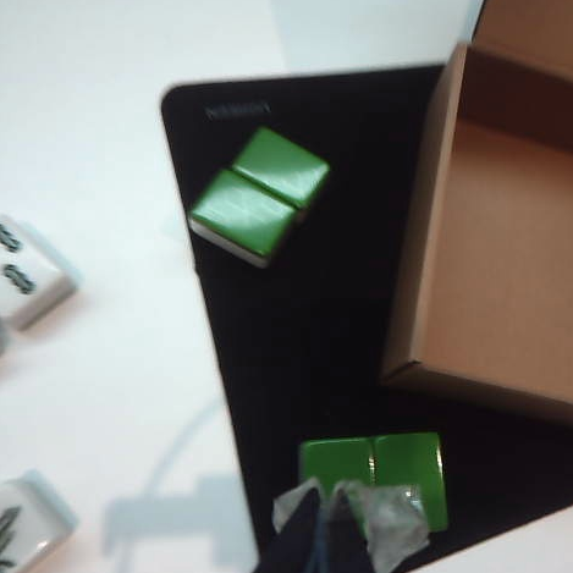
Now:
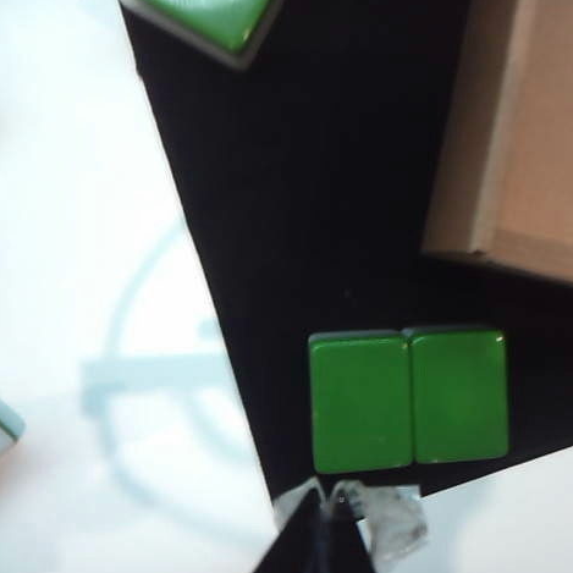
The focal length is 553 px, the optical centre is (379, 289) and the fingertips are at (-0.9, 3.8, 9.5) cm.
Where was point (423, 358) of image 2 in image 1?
[383, 452]
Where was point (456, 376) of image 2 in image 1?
[407, 465]
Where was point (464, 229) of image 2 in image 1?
[404, 350]
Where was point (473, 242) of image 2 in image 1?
[410, 355]
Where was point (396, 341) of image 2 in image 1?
[364, 440]
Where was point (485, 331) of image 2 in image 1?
[427, 432]
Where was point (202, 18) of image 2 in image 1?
[243, 235]
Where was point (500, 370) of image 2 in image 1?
[438, 462]
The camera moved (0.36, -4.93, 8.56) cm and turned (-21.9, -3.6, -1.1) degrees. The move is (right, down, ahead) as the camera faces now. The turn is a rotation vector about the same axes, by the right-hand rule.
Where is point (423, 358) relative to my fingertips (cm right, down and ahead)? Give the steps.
Same point in image 1: (383, 452)
Lens distortion: small
With the camera's turn undone = (383, 452) rotated by (21.9, 3.6, 1.1) degrees = (416, 236)
Disparity in y = 236 - 358 = -122 px
Pixels from centre = 236 - 289 = -53 px
Depth = (focal length * move down - pixels from centre * move ahead) / disparity = (553 * (-4.93) - (-53) * 8.56) / (-122) = (-2726.29 - (-453.68)) / (-122) = -2272.61 / (-122) = 18.6 cm
Right of the camera = (x - centre x) * depth / focal length = (423 - 379) * 18.6 / 553 = 1.5 cm
Down from the camera = (y - centre y) * depth / focal length = (358 - 289) * 18.6 / 553 = 2.3 cm
From the fingertips = (right, down, depth) - fingertips = (1.5, 2.3, 18.6) - (-0.9, 3.8, 9.5) = (2.4, -1.5, 9.1) cm
Would the fingertips close on that exact spot? no
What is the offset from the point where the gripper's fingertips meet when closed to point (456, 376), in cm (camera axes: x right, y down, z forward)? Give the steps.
Same point in image 1: (407, 465)
Lens distortion: small
With the camera's turn undone = (407, 465) rotated by (21.9, 3.6, 1.1) degrees = (439, 249)
Disparity in y = 249 - 376 = -127 px
Pixels from centre = 249 - 289 = -40 px
Depth = (focal length * move down - pixels from centre * move ahead) / disparity = (553 * (-4.93) - (-40) * 8.56) / (-127) = (-2726.29 - (-342.4)) / (-127) = -2383.89 / (-127) = 18.8 cm
Right of the camera = (x - centre x) * depth / focal length = (456 - 379) * 18.8 / 553 = 2.6 cm
Down from the camera = (y - centre y) * depth / focal length = (376 - 289) * 18.8 / 553 = 3.0 cm
From the fingertips = (right, down, depth) - fingertips = (2.6, 3.0, 18.8) - (-0.9, 3.8, 9.5) = (3.5, -0.8, 9.3) cm
Would the fingertips close on that exact spot? no
